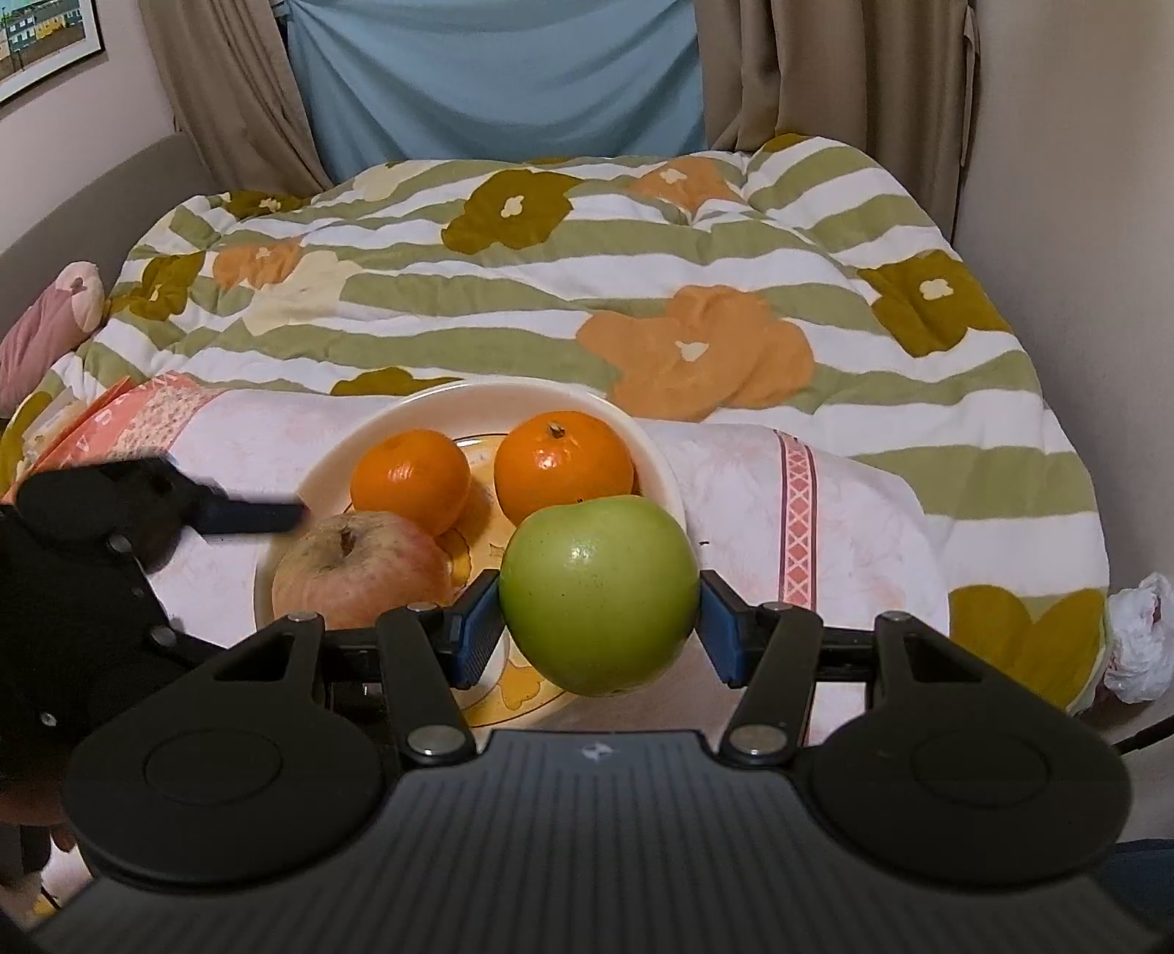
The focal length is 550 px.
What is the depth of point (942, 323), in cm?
58.4
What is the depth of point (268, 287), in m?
0.898
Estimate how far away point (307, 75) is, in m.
1.181
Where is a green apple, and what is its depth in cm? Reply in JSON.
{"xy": [601, 581], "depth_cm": 11.5}
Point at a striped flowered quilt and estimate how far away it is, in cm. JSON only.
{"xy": [780, 286], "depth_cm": 65.5}
